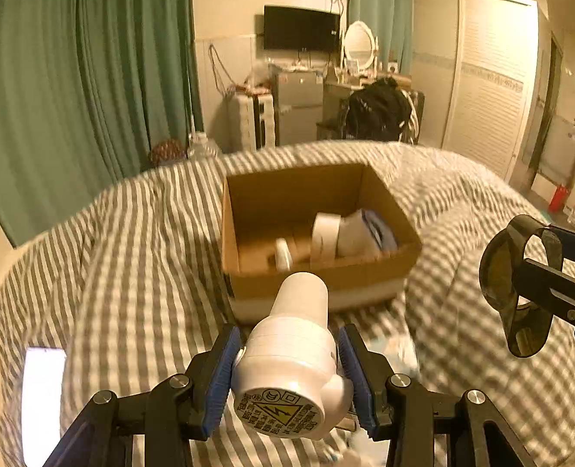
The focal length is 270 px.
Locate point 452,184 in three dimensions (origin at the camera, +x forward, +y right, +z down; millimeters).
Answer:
(473, 342, -111)

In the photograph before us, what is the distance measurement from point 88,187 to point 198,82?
1.199 m

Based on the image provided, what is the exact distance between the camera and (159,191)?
0.471 metres

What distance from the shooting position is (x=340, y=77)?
207.2 cm

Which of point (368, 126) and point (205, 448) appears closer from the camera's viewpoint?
point (205, 448)

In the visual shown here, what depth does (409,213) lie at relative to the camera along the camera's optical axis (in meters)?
0.432

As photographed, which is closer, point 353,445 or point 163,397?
point 163,397

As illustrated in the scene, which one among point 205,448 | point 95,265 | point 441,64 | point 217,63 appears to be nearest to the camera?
point 205,448

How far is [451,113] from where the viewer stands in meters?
2.147

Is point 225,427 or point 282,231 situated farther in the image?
point 282,231

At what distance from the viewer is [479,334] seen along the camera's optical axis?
20.3 cm

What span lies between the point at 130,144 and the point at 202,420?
94.84 inches

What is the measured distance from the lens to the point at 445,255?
1.054 feet

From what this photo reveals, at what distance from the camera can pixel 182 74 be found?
1823 millimetres

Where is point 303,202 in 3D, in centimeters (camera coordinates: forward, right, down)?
(42.0, 2.5, -4.9)

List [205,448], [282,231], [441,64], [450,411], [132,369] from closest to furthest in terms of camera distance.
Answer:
[450,411]
[205,448]
[132,369]
[282,231]
[441,64]

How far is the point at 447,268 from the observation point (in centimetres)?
30.3

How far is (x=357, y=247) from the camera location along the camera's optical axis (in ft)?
0.954

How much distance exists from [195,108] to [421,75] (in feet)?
7.717

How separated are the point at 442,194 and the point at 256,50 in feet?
6.975

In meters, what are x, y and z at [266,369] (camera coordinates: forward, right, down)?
(0.083, -0.007, 0.046)

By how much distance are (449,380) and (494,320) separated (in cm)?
7.8

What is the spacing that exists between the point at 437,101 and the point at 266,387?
3079mm
